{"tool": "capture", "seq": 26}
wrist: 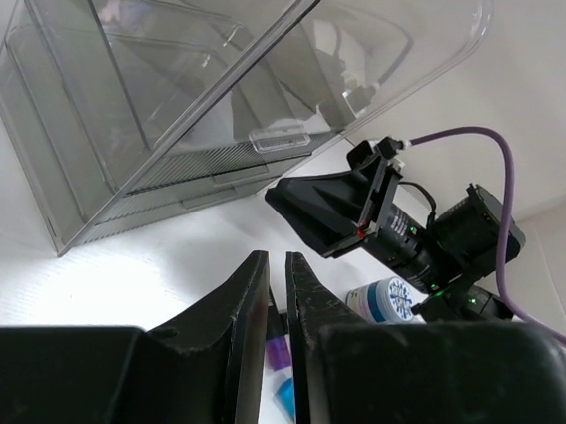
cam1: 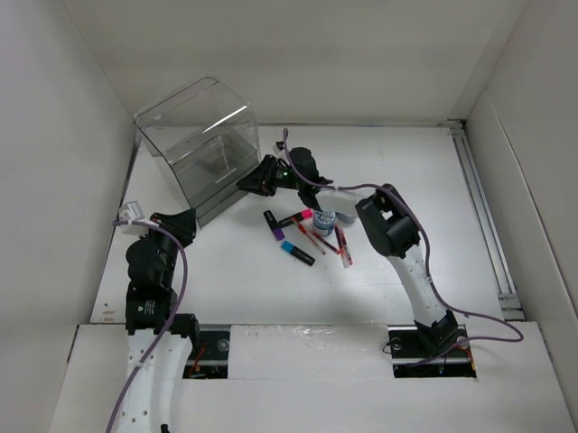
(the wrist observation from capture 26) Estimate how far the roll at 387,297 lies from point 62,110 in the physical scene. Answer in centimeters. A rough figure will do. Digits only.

39

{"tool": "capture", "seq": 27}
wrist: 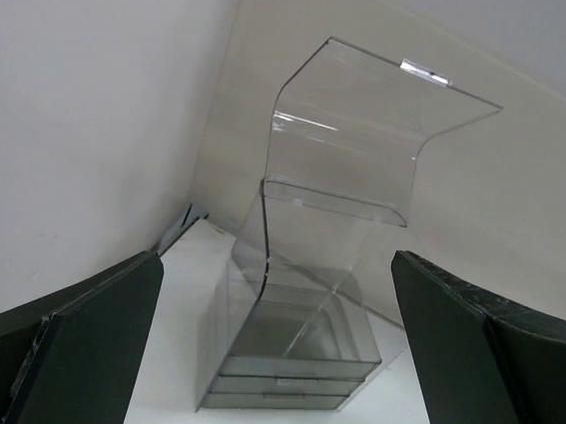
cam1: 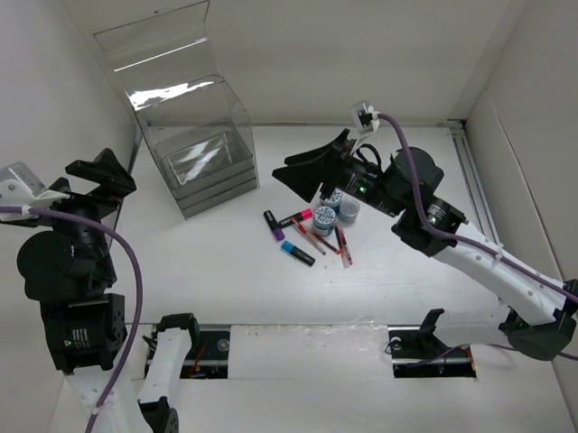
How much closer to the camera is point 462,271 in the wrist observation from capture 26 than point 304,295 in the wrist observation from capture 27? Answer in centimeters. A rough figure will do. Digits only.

36

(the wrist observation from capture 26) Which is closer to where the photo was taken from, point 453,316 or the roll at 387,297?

point 453,316

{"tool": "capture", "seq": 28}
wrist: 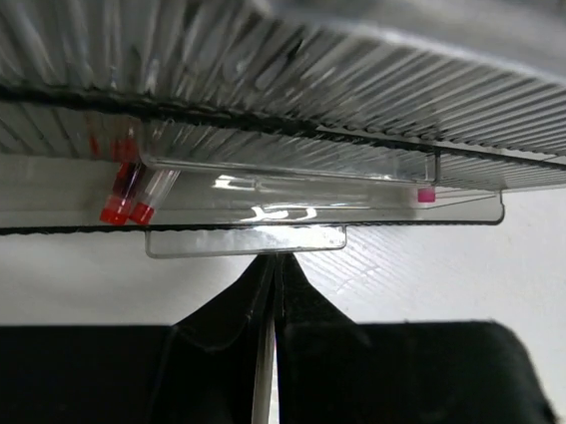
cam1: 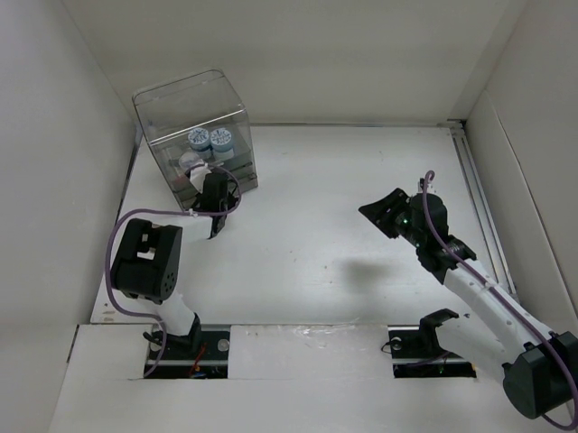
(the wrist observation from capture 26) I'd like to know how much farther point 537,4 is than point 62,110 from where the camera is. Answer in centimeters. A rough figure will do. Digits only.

30

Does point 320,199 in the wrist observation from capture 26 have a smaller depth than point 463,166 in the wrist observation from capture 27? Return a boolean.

True

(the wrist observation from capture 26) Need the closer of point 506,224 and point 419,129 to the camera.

point 506,224

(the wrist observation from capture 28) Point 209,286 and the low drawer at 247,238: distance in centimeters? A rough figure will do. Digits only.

3

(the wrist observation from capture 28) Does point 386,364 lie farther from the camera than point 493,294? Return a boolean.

False

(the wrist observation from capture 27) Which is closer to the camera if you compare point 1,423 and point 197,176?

point 1,423

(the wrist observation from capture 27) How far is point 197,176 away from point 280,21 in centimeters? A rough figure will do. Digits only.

39

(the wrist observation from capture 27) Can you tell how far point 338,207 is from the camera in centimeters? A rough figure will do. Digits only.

57

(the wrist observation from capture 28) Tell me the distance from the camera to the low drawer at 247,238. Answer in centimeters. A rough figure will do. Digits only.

18

